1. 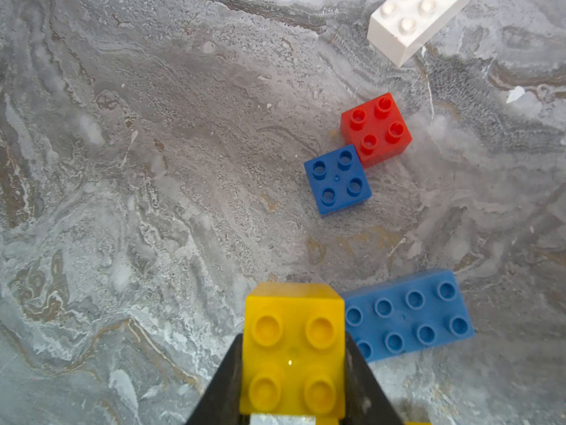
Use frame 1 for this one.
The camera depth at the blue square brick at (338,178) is 15 centimetres.
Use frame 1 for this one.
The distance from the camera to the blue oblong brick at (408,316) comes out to 13 centimetres.
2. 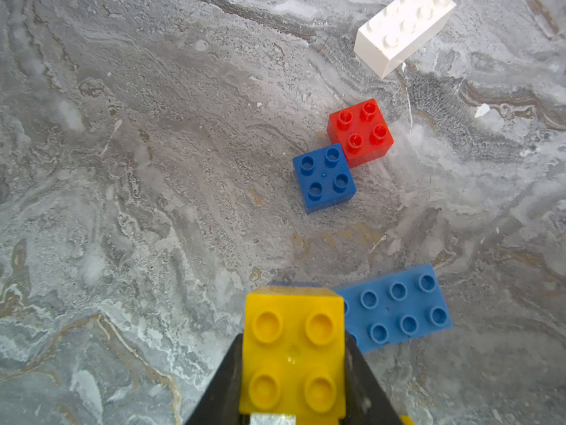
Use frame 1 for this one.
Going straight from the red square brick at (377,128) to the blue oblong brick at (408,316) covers 10 centimetres.
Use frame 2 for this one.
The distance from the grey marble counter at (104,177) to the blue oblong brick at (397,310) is 21 centimetres.
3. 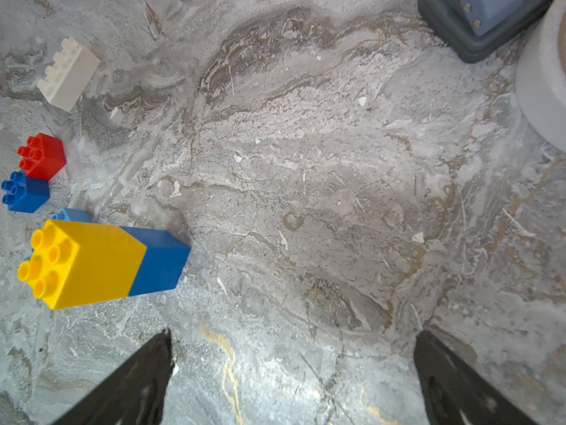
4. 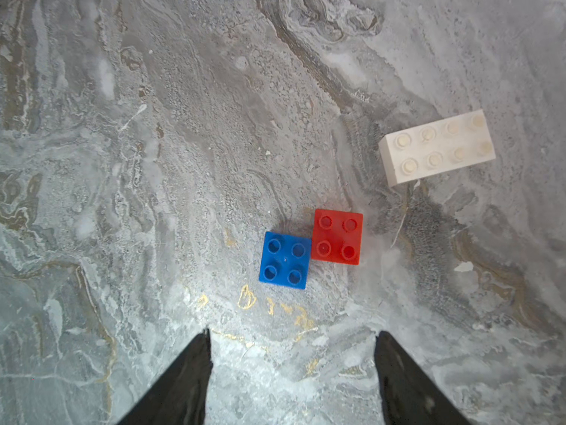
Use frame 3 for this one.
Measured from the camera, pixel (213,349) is 18 centimetres away.
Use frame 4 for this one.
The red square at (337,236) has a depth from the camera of 16 centimetres.
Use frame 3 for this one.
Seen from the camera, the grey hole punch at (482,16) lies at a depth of 12 centimetres.
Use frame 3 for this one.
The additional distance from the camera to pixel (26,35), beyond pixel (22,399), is 11 centimetres.
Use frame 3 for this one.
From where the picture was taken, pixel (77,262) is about 13 centimetres away.
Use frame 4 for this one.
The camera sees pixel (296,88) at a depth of 19 centimetres.
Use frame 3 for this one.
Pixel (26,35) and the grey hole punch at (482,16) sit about 53 centimetres from each other.
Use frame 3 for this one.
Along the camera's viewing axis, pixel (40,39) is 34 centimetres out.
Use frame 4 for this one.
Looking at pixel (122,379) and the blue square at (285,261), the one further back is pixel (122,379).
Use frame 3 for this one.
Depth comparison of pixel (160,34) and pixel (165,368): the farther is pixel (160,34).
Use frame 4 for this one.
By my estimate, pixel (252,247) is 19 centimetres from the camera.
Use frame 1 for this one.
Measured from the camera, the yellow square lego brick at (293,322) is 8 centimetres away.
